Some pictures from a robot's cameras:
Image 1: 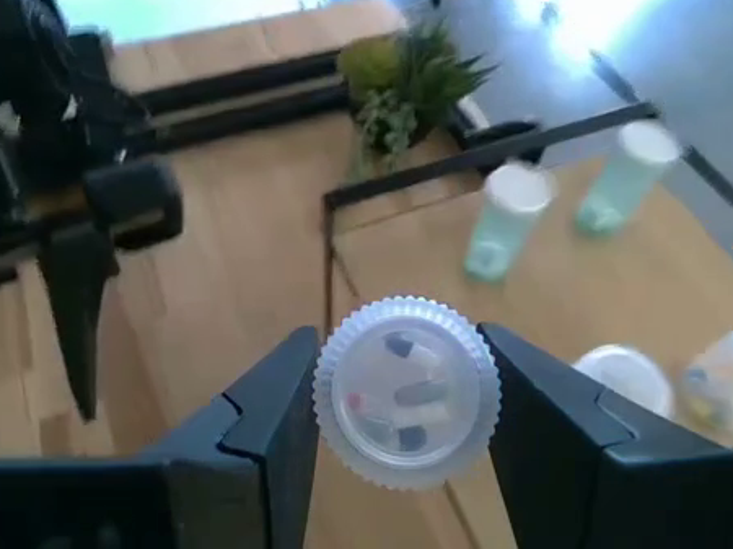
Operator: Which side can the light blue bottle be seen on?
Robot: right
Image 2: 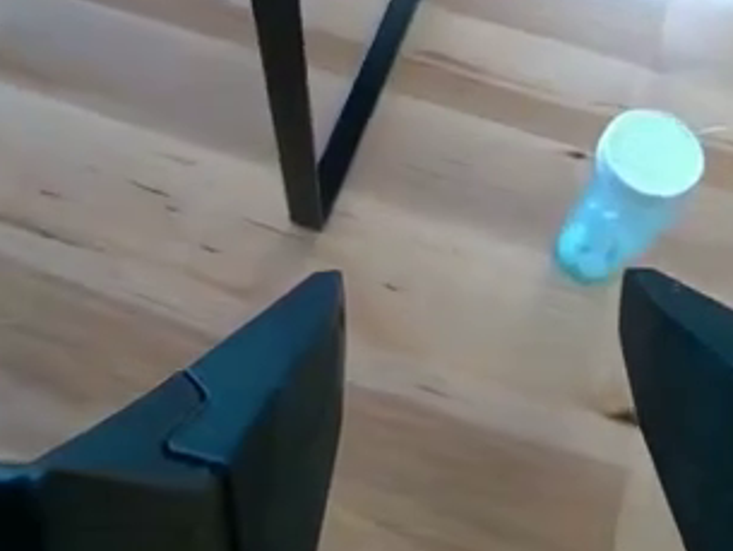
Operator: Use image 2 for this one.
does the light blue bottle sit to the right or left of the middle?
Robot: right
